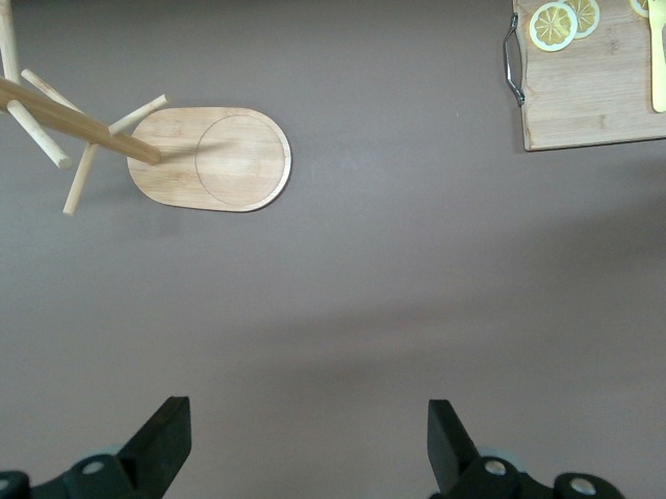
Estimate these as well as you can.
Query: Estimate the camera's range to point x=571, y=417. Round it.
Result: Approximately 56 centimetres.
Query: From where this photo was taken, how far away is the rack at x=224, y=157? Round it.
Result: Around 53 centimetres.
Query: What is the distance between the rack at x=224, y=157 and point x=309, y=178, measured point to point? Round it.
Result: It's about 12 centimetres.
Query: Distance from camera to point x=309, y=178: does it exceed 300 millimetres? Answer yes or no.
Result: Yes.
